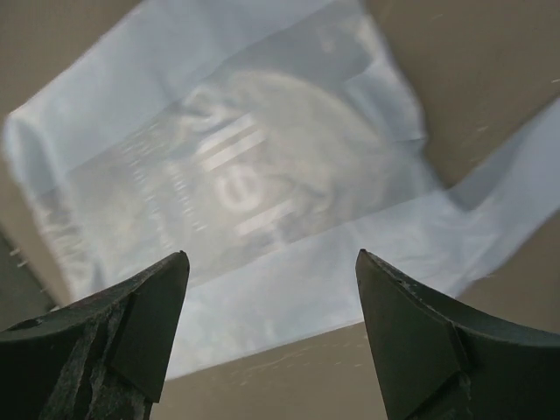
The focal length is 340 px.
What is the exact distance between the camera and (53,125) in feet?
1.118

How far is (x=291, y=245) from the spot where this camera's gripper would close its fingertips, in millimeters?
144

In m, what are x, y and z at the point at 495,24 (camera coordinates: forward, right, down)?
(0.218, 0.139, -0.121)

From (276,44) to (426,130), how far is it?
5.08 inches

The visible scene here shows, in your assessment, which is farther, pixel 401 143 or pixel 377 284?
pixel 401 143

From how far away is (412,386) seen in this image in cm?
9.0

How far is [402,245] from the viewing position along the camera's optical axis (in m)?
0.265

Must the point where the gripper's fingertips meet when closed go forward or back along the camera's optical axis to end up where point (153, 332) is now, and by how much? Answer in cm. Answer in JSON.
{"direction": "back", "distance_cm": 4.1}

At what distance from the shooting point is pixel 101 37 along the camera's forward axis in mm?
304

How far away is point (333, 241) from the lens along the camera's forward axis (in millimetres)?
281

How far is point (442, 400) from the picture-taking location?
75mm

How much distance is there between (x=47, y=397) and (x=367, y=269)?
0.106 meters

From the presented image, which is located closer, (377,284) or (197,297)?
(377,284)

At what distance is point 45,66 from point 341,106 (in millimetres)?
289

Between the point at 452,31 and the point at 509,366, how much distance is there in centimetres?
23.9

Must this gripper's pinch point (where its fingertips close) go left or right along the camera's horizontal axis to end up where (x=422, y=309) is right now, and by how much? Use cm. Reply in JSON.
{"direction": "right", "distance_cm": 4.0}

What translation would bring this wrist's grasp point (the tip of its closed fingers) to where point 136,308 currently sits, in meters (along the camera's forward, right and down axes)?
(-0.055, -0.036, 0.006)

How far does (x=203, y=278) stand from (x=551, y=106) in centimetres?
30.1

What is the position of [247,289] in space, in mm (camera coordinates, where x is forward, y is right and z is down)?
(315, -30, 70)

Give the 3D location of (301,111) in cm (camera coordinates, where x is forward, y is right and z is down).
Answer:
(26.6, 1.7, -7.9)

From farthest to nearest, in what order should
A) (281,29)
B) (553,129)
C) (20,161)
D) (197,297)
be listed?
1. (20,161)
2. (197,297)
3. (281,29)
4. (553,129)

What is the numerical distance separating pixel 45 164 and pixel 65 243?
86 mm

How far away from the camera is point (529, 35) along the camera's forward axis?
0.214m

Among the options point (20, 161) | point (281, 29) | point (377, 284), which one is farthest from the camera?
point (20, 161)

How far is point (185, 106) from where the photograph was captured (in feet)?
0.966

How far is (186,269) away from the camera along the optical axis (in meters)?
0.150

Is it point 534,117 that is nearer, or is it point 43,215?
point 534,117
